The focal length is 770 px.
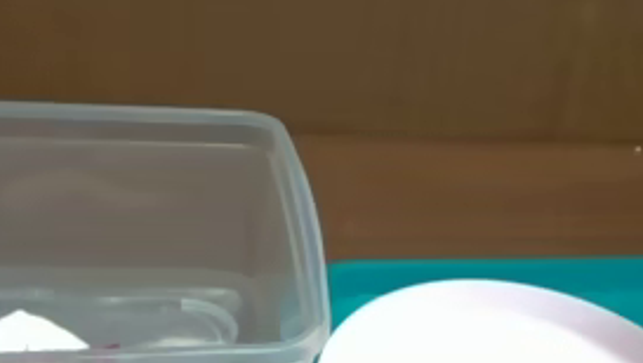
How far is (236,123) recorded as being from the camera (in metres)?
0.36

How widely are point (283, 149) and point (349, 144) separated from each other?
0.920 ft

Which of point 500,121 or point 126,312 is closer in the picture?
point 126,312

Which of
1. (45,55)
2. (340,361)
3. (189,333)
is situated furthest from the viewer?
(45,55)

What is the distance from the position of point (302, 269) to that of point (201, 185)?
13.2cm

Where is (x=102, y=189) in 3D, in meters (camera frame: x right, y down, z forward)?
(-0.104, 0.005, 0.373)

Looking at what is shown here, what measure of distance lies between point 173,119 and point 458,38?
12.39 inches

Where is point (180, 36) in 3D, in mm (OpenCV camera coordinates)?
(-104, -106, 585)

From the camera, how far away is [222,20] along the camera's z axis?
583mm

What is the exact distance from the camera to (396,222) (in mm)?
512

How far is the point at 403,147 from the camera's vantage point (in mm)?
623

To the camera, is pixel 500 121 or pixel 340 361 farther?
pixel 500 121

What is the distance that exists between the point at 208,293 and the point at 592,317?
20.0 centimetres

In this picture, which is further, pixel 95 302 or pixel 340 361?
pixel 95 302

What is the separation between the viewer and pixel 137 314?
389 mm

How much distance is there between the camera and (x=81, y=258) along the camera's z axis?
39.1cm

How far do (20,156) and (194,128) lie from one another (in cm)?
8.1

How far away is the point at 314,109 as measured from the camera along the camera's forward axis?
2.044 feet

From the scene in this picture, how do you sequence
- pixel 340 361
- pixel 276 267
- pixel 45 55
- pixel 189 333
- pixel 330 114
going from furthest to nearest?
pixel 330 114
pixel 45 55
pixel 189 333
pixel 340 361
pixel 276 267

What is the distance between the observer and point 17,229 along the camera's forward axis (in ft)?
1.25

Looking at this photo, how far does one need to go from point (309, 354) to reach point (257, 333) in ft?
0.48

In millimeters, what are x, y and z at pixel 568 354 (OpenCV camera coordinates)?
(125, 88, 376)

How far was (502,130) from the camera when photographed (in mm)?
650
